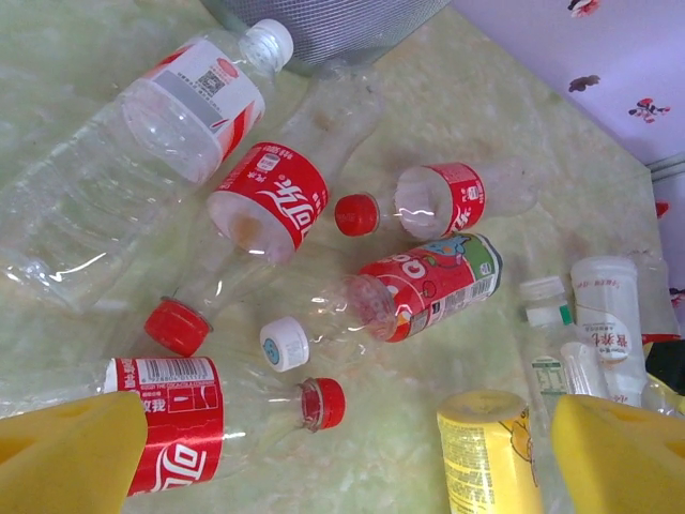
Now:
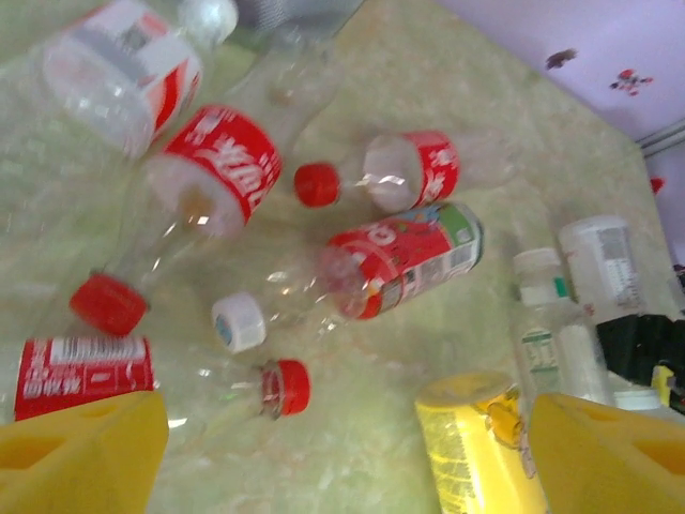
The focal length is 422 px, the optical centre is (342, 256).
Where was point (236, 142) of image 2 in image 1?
[293, 182]
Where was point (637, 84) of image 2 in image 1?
[654, 112]
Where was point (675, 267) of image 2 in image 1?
[671, 290]
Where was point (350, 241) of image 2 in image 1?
[386, 272]
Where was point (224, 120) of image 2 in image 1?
[282, 160]
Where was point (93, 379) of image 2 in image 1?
[175, 399]
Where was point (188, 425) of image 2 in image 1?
[246, 438]
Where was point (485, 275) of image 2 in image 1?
[496, 297]
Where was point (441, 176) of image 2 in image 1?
[468, 210]
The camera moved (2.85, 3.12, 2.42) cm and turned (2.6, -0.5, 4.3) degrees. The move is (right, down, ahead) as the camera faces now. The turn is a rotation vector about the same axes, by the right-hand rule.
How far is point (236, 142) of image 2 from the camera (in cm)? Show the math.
Match in image 1: (293, 182)
Lens distortion: small
Corrected for the turn = (293, 182) rotated by (-2.6, 0.5, -4.3) degrees = (292, 205)
Shift in y = 205 − 142 = 63 px
Pixels from centre = 205 − 256 = -51 px
Depth = (focal length × move down − pixels from centre × move ahead) / shift = (422 × 3.12 − (-51) × 2.42) / 63 = (1316.64 − (-123.42)) / 63 = 1440.06 / 63 = 22.9 cm
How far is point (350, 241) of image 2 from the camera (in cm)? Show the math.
Match in image 1: (386, 272)
Lens distortion: small
Corrected for the turn = (386, 272) rotated by (-2.6, 0.5, -4.3) degrees = (392, 288)
Shift in y = 288 − 241 = 47 px
Pixels from centre = 288 − 256 = 32 px
Depth = (focal length × move down − pixels from centre × move ahead) / shift = (422 × 3.12 − 32 × 2.42) / 47 = (1316.64 − 77.44) / 47 = 1239.2 / 47 = 26.4 cm
